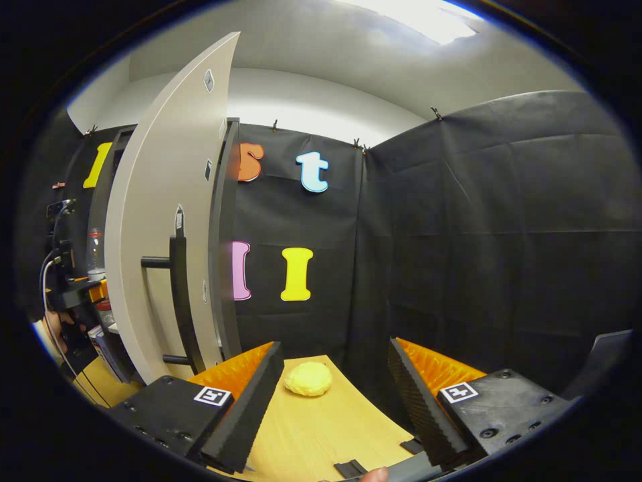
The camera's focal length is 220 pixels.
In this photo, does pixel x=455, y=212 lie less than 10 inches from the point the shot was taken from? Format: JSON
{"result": false}

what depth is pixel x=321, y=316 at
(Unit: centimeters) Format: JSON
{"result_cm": 109.8}

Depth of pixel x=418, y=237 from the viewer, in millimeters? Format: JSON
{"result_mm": 786}

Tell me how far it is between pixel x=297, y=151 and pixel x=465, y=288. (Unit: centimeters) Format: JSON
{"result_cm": 105.7}

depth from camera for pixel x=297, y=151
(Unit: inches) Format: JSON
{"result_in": 41.8}

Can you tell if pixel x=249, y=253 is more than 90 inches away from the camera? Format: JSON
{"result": false}

